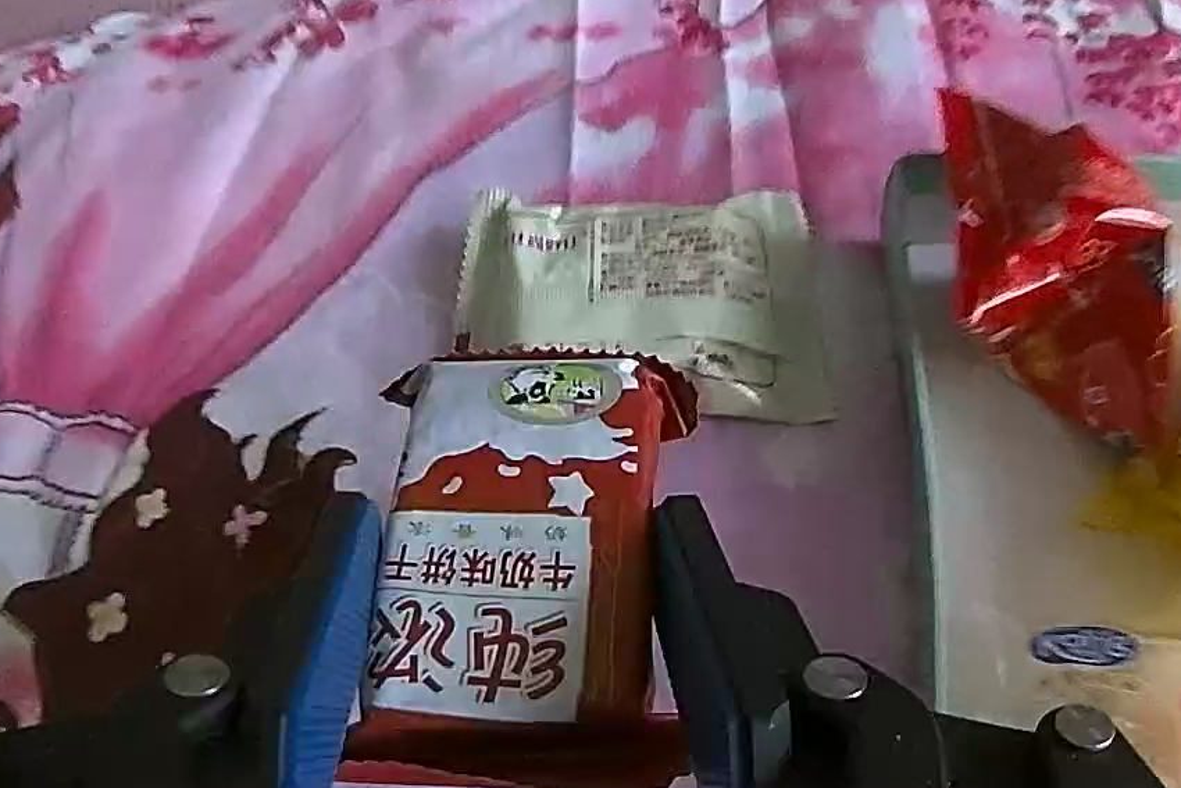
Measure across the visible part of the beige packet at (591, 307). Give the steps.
Actual span ≈ 9.0 cm
Edge pixels: (456, 307), (824, 307)
Span in pixels = 824 − 456 = 368 px
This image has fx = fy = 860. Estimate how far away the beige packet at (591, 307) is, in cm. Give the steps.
Depth = focal length × actual span / span in pixels = 860 × 9.0 / 368 = 21.0 cm
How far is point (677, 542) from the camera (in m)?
0.105
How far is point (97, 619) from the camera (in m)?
0.184
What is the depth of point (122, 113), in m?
0.304
